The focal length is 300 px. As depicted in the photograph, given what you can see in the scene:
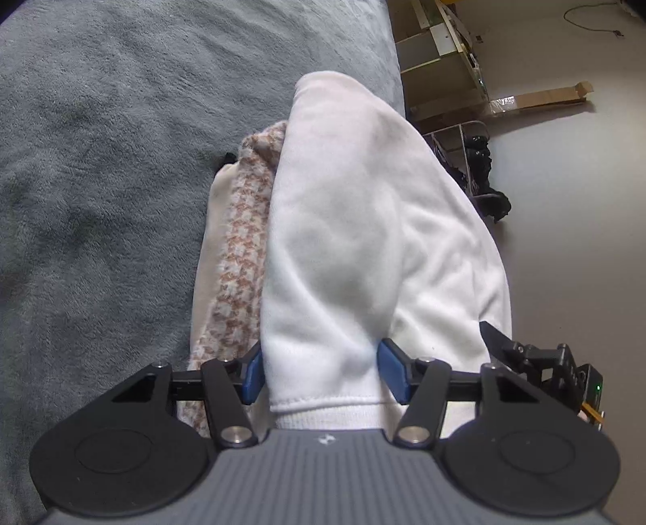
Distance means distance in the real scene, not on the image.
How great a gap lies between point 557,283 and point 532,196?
1.437 ft

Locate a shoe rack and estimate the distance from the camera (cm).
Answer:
(477, 162), 124.2 cm

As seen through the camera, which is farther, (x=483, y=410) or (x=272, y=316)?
(x=272, y=316)

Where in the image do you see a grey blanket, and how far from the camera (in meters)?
(101,162), 0.187 meters

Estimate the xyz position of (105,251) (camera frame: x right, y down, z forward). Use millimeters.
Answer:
(-170, -19, 191)

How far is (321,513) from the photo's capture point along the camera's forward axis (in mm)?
40

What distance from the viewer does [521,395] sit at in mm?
73

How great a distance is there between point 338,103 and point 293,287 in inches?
5.09

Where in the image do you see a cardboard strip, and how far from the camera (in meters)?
(541, 99), 1.053 meters

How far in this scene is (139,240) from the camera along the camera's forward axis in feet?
0.70

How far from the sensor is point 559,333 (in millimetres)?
1053

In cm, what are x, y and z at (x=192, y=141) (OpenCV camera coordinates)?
(-12.8, -13.1, 25.4)

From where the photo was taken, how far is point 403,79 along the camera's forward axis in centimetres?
131.2

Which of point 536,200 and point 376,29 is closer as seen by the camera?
point 376,29

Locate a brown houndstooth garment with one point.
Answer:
(242, 242)

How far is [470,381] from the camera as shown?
8.9cm

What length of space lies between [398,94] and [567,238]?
1043mm

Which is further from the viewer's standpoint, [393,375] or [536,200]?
[536,200]

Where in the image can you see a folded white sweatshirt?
[363,242]

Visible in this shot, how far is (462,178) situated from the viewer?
1.32 meters

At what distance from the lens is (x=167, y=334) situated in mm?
226

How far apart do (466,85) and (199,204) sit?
1.56 m
